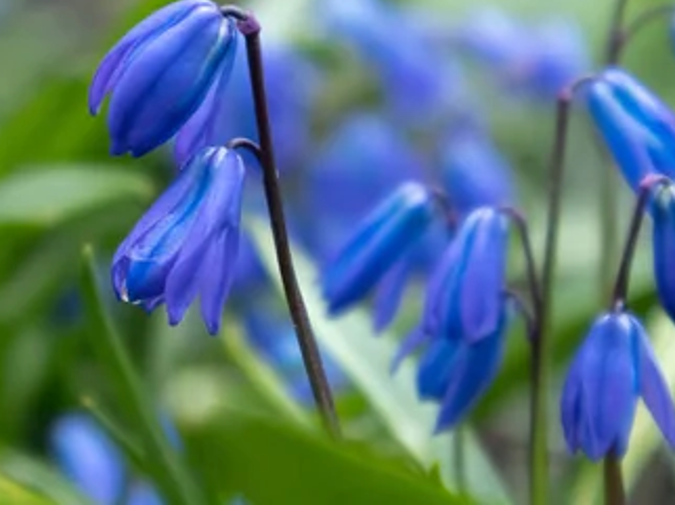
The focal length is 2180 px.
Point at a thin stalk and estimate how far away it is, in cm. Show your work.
Pixel: (281, 223)
Endpoints: (235, 9), (328, 432)
Span in pixels = √((328 - 235)² + (432 - 9)²) = 433 px
True span ≈ 3.7 cm
Depth = focal length · true span / span in pixels = 2180 · 3.7 / 433 = 18.6 cm
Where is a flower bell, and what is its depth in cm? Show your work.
Pixel: (187, 242)
Endpoints: (151, 309), (231, 149)
Span in pixels = √((231 - 151)² + (309 - 149)²) = 179 px
True span ≈ 1.4 cm
Depth = focal length · true span / span in pixels = 2180 · 1.4 / 179 = 17.1 cm
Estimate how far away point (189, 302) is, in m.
0.175
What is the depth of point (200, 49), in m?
0.172
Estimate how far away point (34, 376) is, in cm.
29.6
